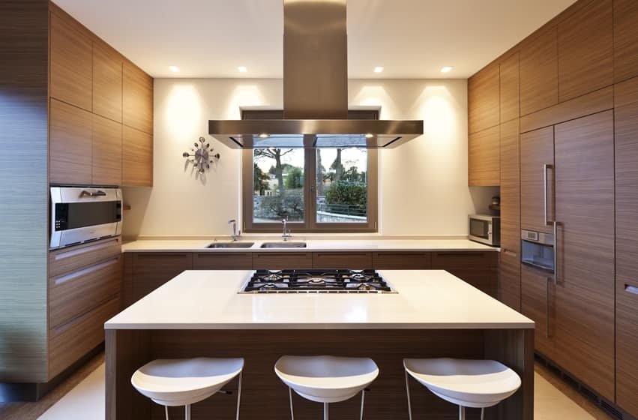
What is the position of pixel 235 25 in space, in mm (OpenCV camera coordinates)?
(-668, -1470, 2795)

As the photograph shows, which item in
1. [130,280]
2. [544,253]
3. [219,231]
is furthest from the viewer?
[219,231]

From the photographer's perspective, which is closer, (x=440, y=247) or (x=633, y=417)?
(x=633, y=417)

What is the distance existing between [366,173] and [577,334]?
99.3 inches

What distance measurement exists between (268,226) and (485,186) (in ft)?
8.31

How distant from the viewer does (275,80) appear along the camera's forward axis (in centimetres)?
401

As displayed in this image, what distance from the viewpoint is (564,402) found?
2.41m

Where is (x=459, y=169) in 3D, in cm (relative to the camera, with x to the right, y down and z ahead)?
(164, -48, 409)

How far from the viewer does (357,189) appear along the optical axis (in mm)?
4234

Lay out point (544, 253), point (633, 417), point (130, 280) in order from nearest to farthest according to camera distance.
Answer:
point (633, 417) < point (544, 253) < point (130, 280)

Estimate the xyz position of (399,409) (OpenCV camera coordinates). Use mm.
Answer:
(425, 1050, 1847)

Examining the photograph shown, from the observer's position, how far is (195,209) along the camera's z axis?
13.3ft

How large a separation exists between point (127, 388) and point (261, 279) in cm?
85

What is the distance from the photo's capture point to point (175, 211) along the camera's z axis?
403 cm

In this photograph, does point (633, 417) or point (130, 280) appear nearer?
point (633, 417)

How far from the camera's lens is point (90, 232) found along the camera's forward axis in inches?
112

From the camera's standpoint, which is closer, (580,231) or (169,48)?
(580,231)

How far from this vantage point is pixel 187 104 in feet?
13.1

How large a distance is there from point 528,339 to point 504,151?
7.66 feet

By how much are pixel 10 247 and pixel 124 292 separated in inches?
48.3

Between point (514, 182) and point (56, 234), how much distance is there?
372 cm

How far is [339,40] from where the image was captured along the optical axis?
1.94m

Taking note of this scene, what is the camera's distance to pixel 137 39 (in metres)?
3.04
